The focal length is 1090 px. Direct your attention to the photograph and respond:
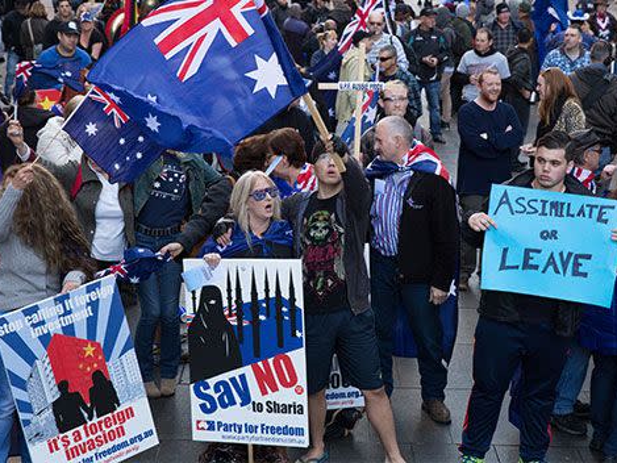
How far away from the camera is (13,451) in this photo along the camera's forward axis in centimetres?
608

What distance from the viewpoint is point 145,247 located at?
6921 mm

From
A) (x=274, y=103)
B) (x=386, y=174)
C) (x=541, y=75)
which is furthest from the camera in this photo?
(x=541, y=75)

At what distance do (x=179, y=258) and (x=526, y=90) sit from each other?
752 centimetres

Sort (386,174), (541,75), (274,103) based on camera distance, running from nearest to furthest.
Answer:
(274,103), (386,174), (541,75)

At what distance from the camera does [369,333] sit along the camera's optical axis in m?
6.04

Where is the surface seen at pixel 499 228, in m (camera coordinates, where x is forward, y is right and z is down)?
(5.79, 1.01, -0.02)

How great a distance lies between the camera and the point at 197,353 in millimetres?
5983

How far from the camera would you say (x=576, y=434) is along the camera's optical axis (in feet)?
22.2

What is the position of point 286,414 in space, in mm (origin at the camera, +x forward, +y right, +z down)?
(5942, -121, 995)

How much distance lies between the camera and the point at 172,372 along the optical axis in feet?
24.2

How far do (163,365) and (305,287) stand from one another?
177 centimetres

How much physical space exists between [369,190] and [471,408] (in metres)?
1.34

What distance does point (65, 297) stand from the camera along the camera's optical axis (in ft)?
18.6

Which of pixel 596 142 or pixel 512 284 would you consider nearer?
pixel 512 284

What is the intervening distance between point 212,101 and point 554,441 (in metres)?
3.02

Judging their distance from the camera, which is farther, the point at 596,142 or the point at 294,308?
the point at 596,142

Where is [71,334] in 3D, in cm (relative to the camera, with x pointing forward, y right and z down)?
(575, -123, 54)

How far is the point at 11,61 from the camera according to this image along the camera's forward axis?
17591 mm

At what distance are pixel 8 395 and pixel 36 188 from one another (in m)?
1.09

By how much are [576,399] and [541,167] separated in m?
2.01

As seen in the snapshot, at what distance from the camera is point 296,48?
17190mm
